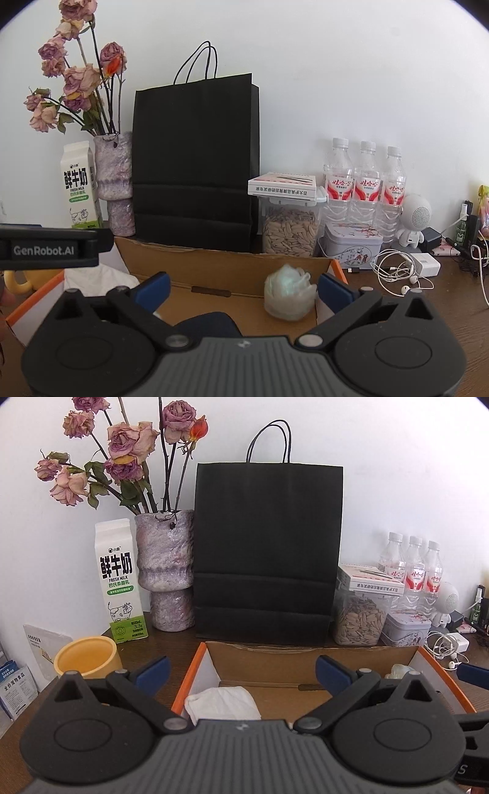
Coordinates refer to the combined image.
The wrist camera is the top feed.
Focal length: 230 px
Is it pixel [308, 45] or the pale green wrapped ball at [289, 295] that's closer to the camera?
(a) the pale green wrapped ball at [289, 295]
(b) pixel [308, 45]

(a)

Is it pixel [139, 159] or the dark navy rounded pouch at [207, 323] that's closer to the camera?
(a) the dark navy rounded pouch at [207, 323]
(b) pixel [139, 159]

(a)

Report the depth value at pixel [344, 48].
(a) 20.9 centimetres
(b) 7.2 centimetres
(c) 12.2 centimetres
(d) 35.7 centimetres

(d)

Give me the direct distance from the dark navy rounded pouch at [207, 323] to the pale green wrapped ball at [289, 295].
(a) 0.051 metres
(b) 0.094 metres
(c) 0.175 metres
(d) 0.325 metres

(b)

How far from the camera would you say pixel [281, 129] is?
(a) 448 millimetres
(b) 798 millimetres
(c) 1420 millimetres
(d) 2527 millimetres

(a)

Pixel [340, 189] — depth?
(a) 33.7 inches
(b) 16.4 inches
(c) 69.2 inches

(b)

